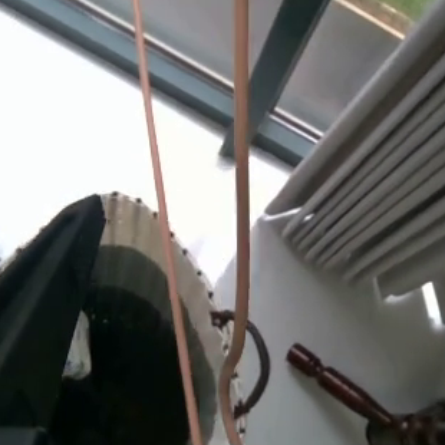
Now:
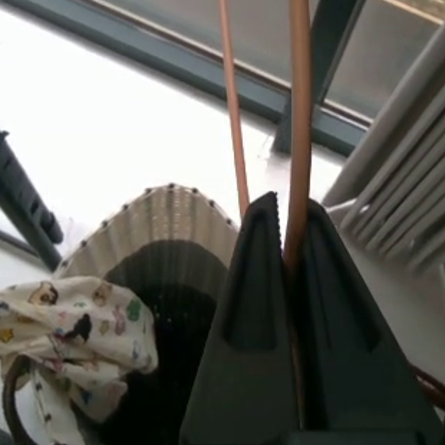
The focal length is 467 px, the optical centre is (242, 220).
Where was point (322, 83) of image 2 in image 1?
[273, 93]
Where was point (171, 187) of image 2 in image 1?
[114, 195]
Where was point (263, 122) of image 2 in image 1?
[215, 127]
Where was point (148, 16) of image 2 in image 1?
[101, 3]
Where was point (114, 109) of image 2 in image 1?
[58, 97]
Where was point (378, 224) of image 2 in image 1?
[318, 235]
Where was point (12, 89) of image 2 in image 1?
out of view
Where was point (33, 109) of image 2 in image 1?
out of view
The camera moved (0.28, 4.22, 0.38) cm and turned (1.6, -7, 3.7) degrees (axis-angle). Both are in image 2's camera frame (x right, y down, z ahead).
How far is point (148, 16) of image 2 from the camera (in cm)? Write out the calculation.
In image 1: (101, 3)
Lens distortion: small
With the camera's turn undone = (101, 3) rotated by (-1.6, 7, -3.7) degrees = (150, 32)
Disparity in y = 32 − 16 = 16 px
Pixels from centre = 32 − 220 = -188 px
Depth = (focal length × move down − pixels from centre × move ahead) / disparity = (467 × 4.22 − (-188) × 0.38) / 16 = (1970.74 − (-71.44)) / 16 = 2042.18 / 16 = 127.6 cm
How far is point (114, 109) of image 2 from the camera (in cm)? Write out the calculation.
In image 1: (58, 97)
Lens distortion: small
With the camera's turn undone = (58, 97) rotated by (-1.6, 7, -3.7) degrees = (115, 125)
Disparity in y = 125 − 109 = 16 px
Pixels from centre = 125 − 220 = -95 px
Depth = (focal length × move down − pixels from centre × move ahead) / disparity = (467 × 4.22 − (-95) × 0.38) / 16 = (1970.74 − (-36.1)) / 16 = 2006.84 / 16 = 125.4 cm
